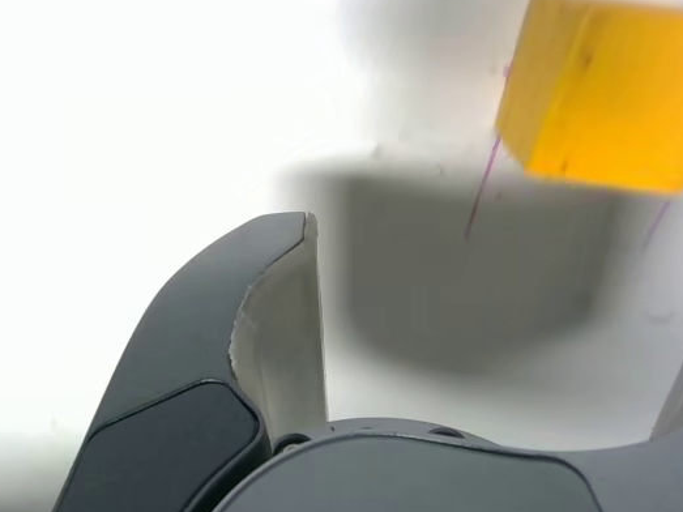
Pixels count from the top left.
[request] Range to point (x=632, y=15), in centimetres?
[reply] 11 centimetres
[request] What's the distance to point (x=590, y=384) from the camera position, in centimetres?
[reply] 22 centimetres
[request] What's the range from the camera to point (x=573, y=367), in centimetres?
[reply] 22 centimetres
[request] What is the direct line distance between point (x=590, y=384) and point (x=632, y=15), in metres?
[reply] 0.16 metres
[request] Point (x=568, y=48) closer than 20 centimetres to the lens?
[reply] yep
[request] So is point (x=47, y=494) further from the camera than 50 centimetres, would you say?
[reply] nope
